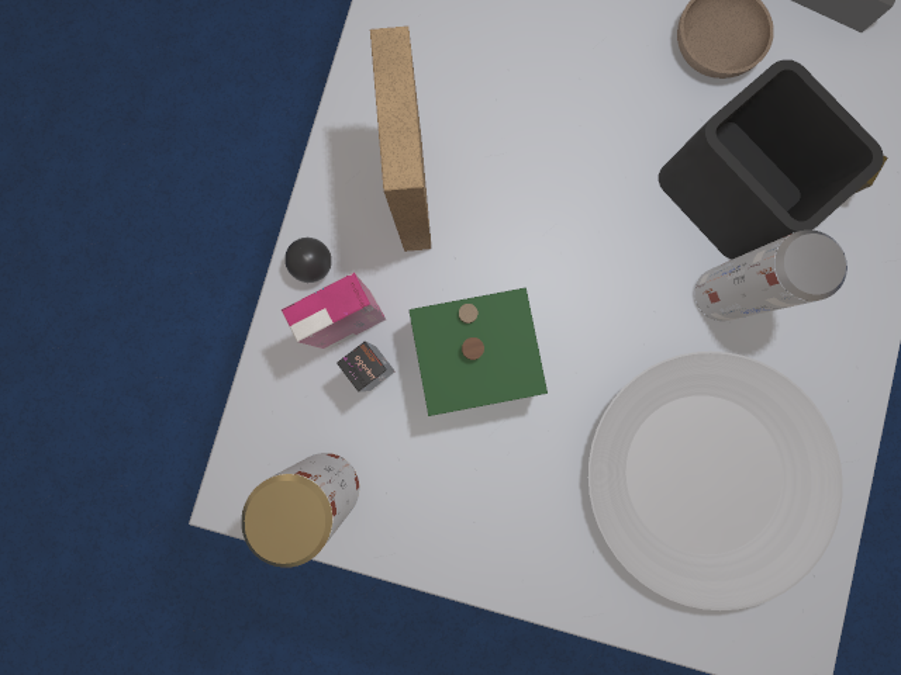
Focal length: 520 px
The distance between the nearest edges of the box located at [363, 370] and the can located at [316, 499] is 6.8cm.
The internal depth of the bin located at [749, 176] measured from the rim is 8.8cm.
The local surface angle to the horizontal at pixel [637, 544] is 27 degrees.
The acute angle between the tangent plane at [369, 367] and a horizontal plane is 0 degrees.
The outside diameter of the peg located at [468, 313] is 1.6cm.
